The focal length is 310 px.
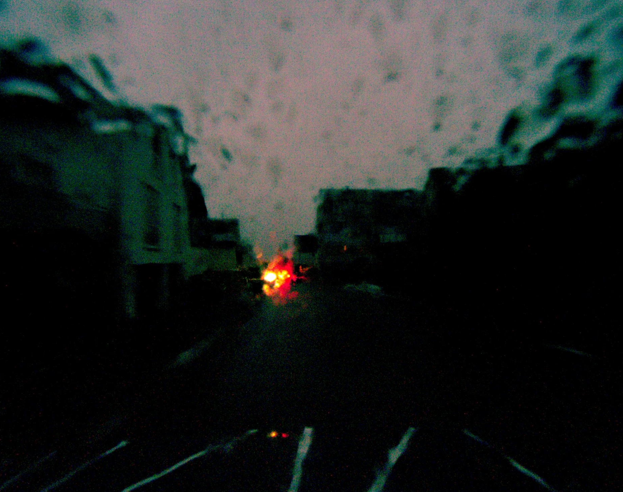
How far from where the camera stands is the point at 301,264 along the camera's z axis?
69.3 metres

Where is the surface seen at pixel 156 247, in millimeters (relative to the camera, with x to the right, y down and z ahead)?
(-6174, 52, 12217)

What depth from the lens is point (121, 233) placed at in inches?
354

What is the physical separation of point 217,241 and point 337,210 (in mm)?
18933

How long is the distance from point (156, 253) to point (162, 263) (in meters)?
0.76

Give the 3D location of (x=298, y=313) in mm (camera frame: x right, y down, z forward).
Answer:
(-511, 2719, 12066)

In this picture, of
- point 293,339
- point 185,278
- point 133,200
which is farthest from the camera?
point 185,278

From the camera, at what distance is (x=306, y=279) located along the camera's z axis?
40.5 meters

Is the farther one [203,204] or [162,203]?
[203,204]

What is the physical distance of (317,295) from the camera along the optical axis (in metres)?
21.3

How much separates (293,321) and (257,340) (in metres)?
2.67

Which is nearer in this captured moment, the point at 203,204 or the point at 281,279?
the point at 203,204

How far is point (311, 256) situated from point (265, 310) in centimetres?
5775

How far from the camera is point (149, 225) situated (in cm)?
1147

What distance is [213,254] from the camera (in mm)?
47899

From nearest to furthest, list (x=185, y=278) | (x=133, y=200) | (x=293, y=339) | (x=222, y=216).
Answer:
1. (x=293, y=339)
2. (x=133, y=200)
3. (x=185, y=278)
4. (x=222, y=216)

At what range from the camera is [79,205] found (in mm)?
8772

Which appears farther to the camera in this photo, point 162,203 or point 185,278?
point 185,278

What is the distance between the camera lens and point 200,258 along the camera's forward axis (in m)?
25.1

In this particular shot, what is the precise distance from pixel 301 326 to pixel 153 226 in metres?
7.10

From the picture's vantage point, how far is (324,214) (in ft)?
145

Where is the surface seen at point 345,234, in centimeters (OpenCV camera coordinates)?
(499, -170, 4487)

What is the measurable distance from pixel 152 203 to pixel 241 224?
4125 cm
